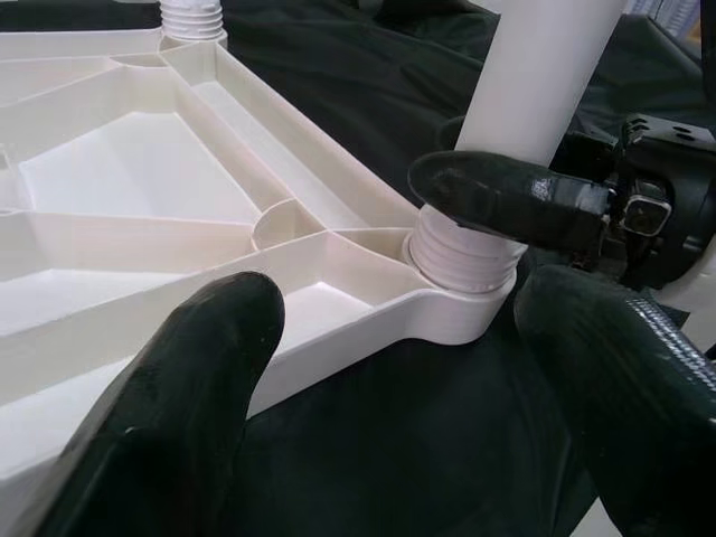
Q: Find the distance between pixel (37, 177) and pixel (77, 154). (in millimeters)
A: 28 mm.
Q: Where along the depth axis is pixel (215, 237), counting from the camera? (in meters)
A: 0.206 m.
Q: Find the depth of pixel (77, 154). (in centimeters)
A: 26.5 cm.
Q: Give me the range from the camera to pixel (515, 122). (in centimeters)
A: 16.6 cm.
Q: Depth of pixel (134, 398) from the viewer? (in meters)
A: 0.058 m.
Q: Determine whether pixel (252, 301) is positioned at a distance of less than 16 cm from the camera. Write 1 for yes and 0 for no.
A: 1
